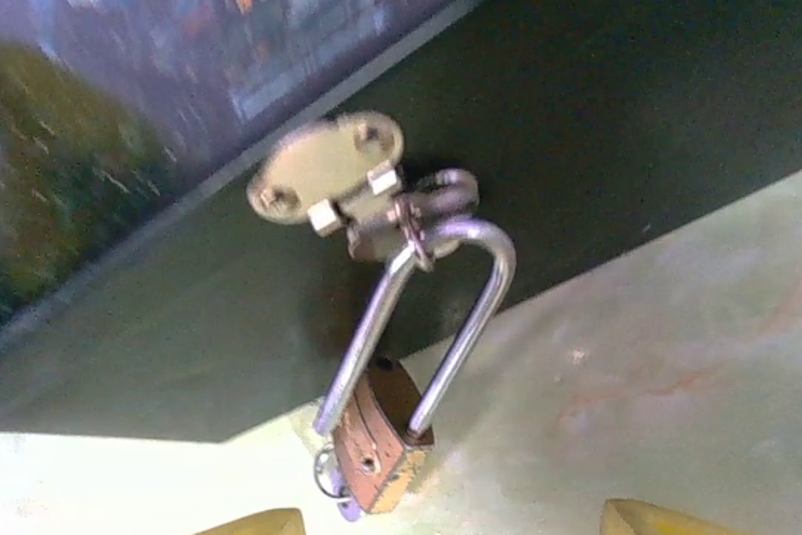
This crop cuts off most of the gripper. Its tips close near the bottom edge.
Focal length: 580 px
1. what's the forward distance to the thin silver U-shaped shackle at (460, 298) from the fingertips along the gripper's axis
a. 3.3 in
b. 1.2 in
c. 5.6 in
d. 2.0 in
d
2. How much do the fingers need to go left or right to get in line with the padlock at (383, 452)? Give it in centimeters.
Left: 1.5 cm.
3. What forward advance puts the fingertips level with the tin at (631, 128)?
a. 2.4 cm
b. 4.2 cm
a
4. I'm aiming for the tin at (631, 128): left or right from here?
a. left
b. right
b
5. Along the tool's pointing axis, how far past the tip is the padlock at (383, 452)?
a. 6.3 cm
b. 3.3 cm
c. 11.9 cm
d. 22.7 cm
b
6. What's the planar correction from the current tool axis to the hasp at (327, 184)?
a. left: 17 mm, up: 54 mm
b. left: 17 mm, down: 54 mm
a
